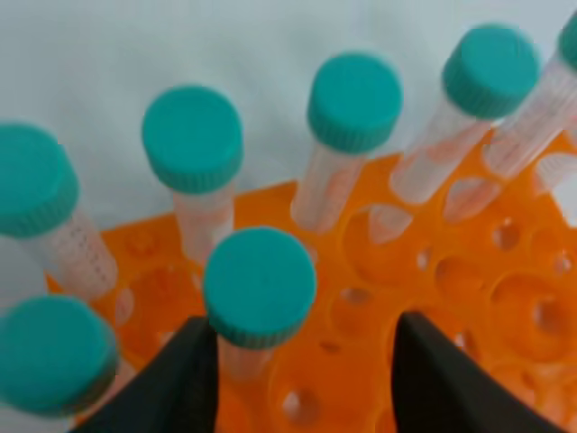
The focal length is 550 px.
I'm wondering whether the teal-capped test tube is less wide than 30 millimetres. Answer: yes
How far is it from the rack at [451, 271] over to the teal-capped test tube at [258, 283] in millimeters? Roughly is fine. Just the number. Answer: 111
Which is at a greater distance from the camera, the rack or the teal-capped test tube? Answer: rack
